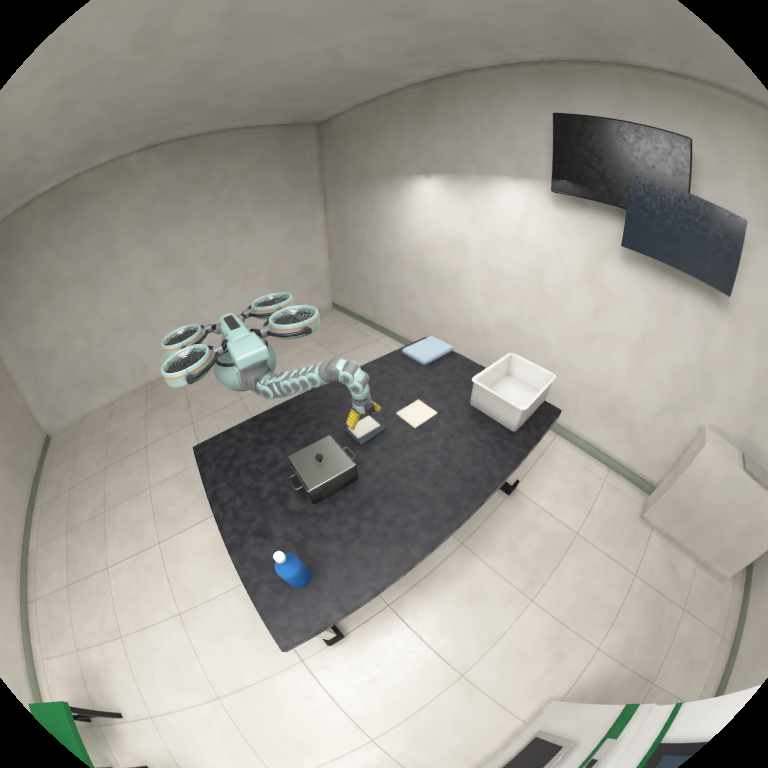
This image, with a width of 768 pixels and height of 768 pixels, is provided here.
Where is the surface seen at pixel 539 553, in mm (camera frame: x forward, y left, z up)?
(1459, -994, -1084)

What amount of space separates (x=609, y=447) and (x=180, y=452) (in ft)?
12.417

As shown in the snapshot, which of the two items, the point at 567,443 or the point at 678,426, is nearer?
the point at 678,426

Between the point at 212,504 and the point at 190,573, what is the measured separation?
98.1 cm

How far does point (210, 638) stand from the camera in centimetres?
102.0

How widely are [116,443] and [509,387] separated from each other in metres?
3.814

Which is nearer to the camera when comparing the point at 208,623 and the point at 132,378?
the point at 208,623

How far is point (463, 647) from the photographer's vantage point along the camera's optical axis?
41.82 inches

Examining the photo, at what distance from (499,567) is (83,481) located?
12.701 feet

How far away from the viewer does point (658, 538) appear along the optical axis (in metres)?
1.279

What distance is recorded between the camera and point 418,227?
2.600 metres

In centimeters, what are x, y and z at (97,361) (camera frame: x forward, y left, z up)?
(247.4, 372.9, 29.3)

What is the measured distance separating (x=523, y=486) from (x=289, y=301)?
78.54 inches

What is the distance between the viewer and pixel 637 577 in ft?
3.665

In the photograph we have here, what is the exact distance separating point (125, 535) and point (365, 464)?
218.4cm

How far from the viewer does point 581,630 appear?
97.7 centimetres

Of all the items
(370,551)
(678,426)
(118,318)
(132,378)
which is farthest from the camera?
(132,378)

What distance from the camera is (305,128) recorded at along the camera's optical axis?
2.818 meters

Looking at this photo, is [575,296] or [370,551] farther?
[575,296]

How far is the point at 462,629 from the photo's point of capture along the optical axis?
1151 millimetres

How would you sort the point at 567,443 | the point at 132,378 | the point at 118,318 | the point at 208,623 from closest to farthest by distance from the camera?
1. the point at 208,623
2. the point at 567,443
3. the point at 118,318
4. the point at 132,378

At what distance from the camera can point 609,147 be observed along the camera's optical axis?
0.904 metres

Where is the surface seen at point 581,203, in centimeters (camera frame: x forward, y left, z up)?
(135.9, -131.3, 120.0)
